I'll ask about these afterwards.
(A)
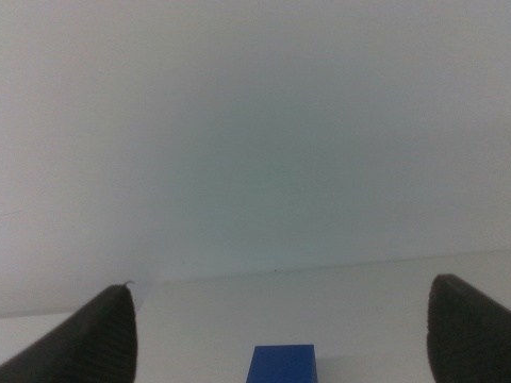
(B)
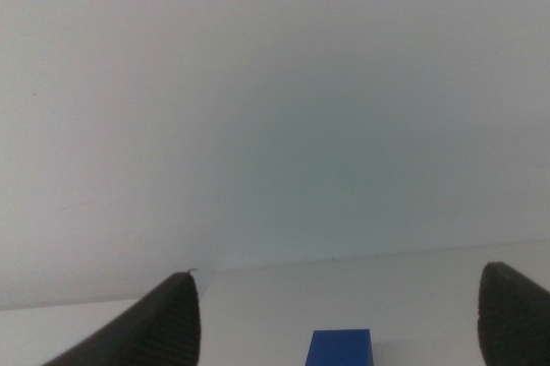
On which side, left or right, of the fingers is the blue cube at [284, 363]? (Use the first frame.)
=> right
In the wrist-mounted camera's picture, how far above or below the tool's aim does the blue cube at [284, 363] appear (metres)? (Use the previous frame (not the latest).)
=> down: 0.192
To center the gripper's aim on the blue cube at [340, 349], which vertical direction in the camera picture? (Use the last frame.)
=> down
